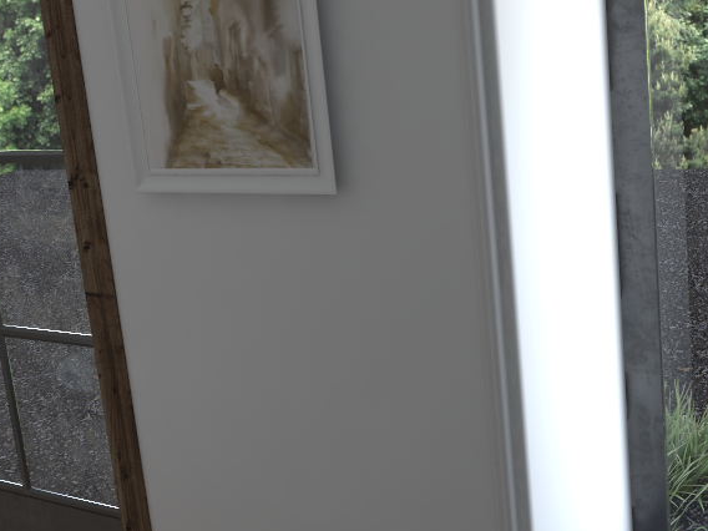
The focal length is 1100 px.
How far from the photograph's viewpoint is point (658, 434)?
7.89 feet

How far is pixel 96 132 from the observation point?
2096 mm

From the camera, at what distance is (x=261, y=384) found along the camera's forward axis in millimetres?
2088

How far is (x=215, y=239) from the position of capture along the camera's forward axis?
204 cm

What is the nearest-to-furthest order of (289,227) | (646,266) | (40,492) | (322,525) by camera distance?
(289,227), (322,525), (646,266), (40,492)

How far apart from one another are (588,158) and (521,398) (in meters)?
0.52

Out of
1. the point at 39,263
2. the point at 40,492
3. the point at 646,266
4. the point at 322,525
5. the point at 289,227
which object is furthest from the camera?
the point at 40,492

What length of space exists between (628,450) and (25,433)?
1.39m

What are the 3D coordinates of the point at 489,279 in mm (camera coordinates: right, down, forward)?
(209, 21, 1798)

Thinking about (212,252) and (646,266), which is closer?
(212,252)

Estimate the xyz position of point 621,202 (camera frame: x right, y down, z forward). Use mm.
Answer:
(522, -128, 2292)

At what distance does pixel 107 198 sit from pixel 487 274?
2.56 feet

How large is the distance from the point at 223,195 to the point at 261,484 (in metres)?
0.58

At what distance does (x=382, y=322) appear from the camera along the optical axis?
1927 mm

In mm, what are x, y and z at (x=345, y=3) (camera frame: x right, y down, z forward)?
(-13, -423, 1777)

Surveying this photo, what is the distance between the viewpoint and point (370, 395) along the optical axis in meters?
1.98

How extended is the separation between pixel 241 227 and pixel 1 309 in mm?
883

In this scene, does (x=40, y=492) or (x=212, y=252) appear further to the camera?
(x=40, y=492)

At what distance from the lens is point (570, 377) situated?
2.08 m

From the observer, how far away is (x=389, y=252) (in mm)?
1879

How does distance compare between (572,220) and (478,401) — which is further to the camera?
(572,220)

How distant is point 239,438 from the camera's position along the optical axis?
215cm

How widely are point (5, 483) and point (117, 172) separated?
1.08 meters
